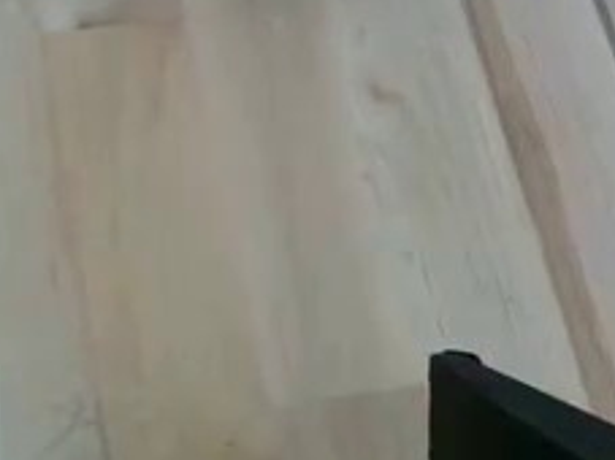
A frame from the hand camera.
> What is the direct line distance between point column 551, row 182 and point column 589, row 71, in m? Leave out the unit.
0.041
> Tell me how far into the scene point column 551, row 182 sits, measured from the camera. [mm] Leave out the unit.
280
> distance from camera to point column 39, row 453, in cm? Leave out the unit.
22.1
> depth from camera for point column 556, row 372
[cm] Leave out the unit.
26.1
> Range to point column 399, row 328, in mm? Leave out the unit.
255
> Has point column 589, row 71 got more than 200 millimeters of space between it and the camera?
yes
